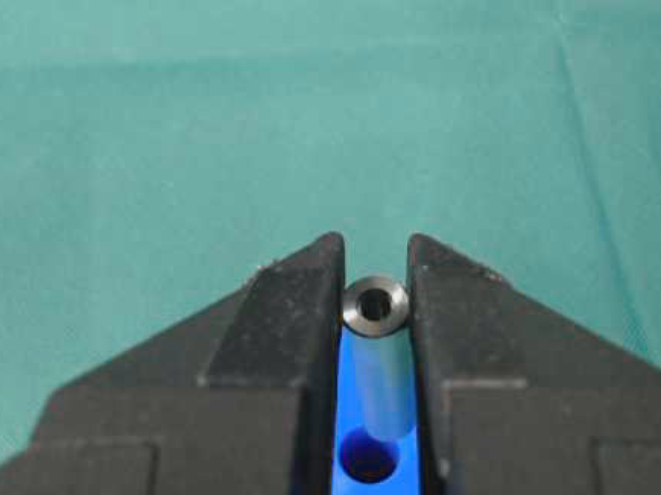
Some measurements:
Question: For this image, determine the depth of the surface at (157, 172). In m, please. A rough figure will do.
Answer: About 0.32 metres from the camera.

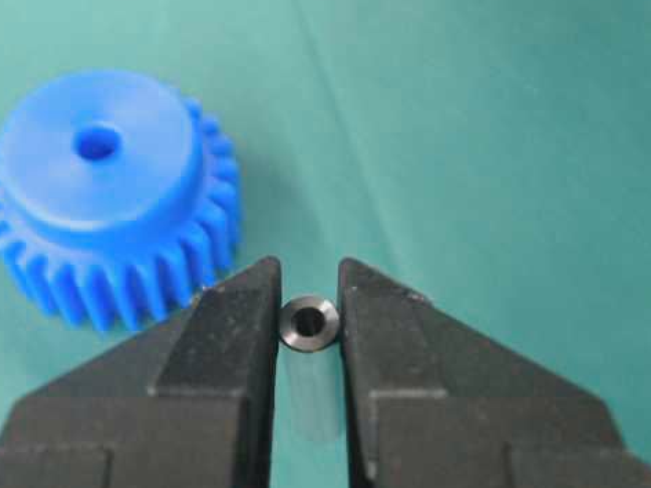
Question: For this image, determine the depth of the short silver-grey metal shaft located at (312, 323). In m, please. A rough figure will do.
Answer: About 0.14 metres from the camera.

